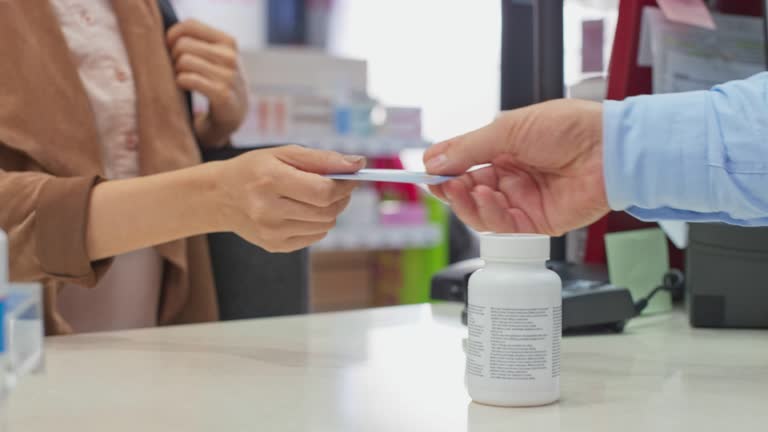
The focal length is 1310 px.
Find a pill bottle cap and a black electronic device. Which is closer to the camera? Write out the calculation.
Pill bottle cap: at (514, 247), depth ≈ 76.4 cm
Black electronic device: at (577, 294), depth ≈ 99.1 cm
Comparison: 76.4 < 99.1
Closer to the camera: pill bottle cap
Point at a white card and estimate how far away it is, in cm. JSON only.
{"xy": [392, 176], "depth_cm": 84.3}
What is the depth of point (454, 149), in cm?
90.7
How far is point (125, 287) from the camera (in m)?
1.140
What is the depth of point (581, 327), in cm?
100.1
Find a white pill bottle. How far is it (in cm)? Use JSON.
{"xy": [514, 322], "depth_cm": 75.6}
